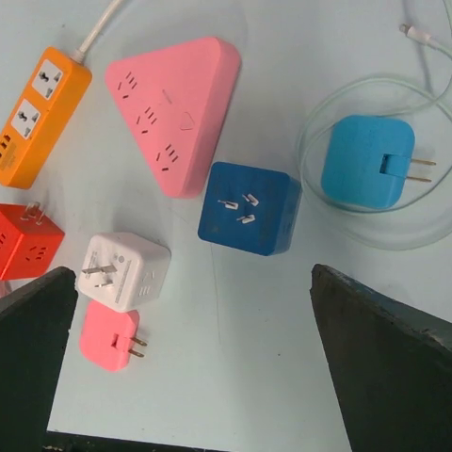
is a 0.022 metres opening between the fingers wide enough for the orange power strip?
nope
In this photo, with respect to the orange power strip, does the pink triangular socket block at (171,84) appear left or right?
right
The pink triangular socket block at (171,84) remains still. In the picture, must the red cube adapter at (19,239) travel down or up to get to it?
up
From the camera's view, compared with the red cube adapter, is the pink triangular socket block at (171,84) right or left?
right
